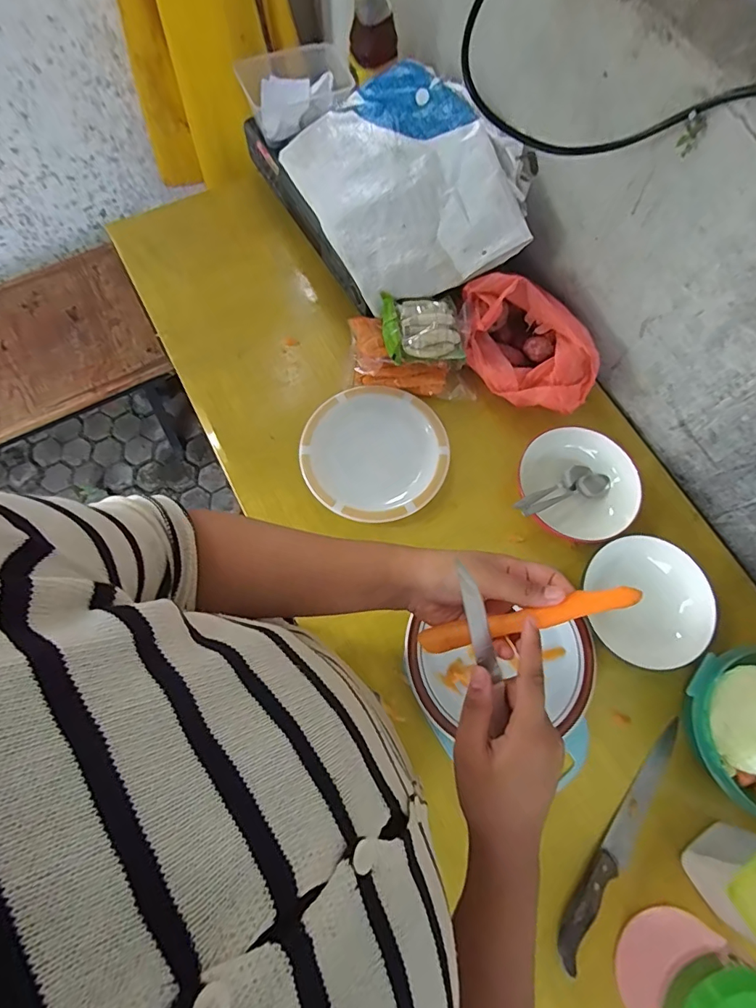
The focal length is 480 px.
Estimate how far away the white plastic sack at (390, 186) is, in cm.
73.0
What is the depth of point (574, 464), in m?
0.656
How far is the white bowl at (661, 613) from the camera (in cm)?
63.9
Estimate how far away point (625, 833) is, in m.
0.565
